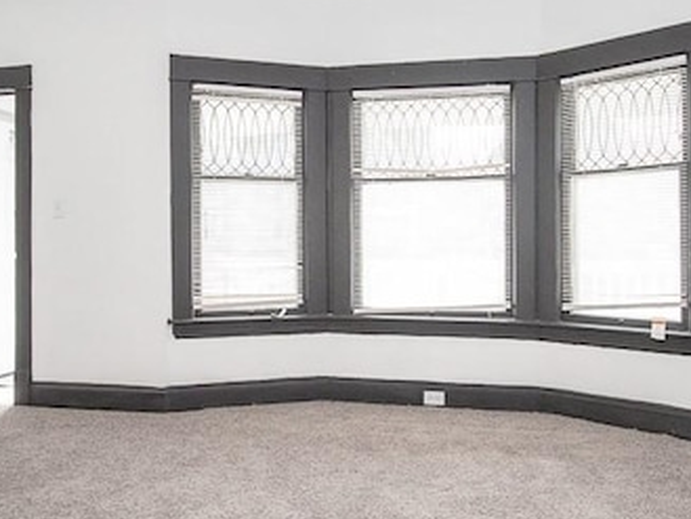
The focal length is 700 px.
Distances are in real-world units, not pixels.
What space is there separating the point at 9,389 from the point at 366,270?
2.79 m

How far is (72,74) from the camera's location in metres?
4.50

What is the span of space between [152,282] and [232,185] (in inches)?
30.9

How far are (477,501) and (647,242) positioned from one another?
6.23 feet

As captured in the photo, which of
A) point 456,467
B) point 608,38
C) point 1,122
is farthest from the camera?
point 1,122

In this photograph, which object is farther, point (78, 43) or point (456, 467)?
point (78, 43)

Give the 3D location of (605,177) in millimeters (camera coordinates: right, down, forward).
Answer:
(1525, -480, 4025)

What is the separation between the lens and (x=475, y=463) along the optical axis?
333 cm

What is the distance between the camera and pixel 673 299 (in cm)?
381

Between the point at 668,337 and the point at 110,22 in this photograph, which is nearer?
the point at 668,337

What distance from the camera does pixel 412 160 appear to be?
178 inches

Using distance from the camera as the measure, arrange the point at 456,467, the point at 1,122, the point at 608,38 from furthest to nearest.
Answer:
the point at 1,122
the point at 608,38
the point at 456,467

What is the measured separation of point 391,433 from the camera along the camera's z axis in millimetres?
3848

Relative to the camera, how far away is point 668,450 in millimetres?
3477

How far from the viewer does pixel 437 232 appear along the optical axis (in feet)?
14.8

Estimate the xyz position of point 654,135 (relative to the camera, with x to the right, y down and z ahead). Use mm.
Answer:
(1723, -692, 3822)

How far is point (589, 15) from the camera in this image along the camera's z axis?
4.02 m

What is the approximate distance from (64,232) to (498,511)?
3194 mm

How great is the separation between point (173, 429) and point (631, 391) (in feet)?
8.46

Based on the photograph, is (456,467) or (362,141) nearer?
(456,467)

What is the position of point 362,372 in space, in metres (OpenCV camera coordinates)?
(0.11, 0.74, 4.61)

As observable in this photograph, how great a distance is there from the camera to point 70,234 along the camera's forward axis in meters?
4.51

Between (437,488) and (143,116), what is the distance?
285 centimetres
